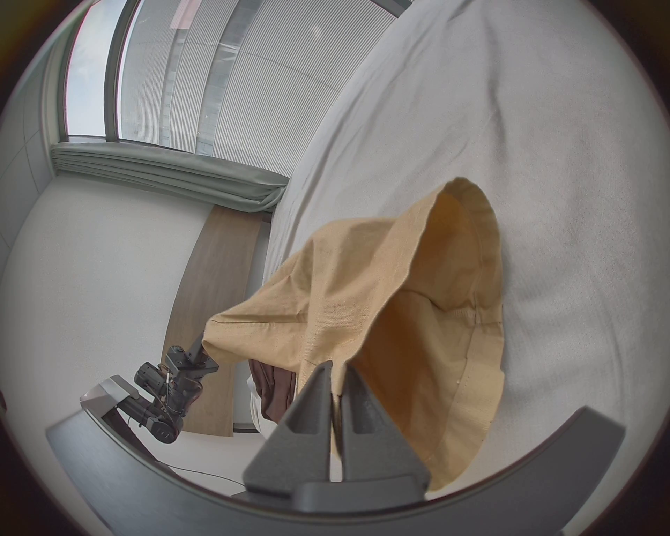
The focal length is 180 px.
In this image, the depth of pixel (351, 102) is roughly 472 millimetres.
The estimated distance from pixel (226, 178) to pixel (204, 146) is 337 millimetres.
The image puts pixel (252, 272) at a depth of 1132 millimetres.
The Euclidean distance from pixel (226, 384) to pixel (244, 270) measures 663 millimetres.
